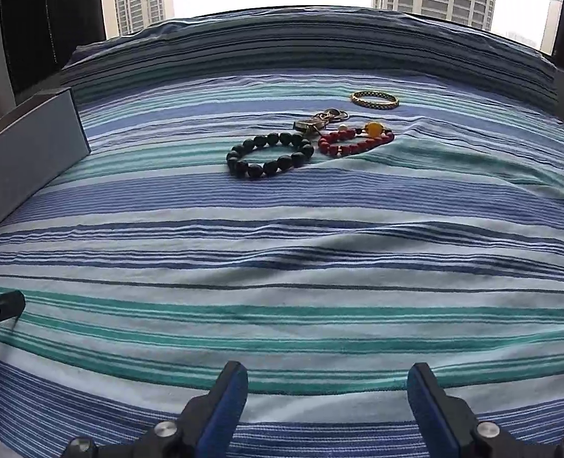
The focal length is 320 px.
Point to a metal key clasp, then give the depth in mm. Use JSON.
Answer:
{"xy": [321, 121], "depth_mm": 323}

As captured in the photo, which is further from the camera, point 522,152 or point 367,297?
point 522,152

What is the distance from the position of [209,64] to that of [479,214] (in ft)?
1.944

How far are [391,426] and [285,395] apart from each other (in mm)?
48

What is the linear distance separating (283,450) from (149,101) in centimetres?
55.9

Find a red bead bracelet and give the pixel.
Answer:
(355,140)

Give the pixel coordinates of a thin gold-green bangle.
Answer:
(375, 99)

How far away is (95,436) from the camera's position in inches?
4.33

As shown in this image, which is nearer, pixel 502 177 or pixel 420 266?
pixel 420 266

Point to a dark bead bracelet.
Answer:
[270, 154]

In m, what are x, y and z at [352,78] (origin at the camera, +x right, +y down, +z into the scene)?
(0.110, -0.262, 0.490)

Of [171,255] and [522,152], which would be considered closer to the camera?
[171,255]

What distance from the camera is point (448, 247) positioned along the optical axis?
18.5cm

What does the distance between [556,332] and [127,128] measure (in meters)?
0.520

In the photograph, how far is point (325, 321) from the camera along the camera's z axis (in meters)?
0.152

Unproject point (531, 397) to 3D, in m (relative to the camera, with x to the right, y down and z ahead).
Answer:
(0.120, 0.078, 0.101)

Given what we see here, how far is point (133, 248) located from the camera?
20.7 centimetres

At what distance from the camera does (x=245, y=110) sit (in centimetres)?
38.7

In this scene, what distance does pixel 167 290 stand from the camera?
17.6 cm

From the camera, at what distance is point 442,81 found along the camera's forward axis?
0.502 m

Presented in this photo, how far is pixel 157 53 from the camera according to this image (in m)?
0.578
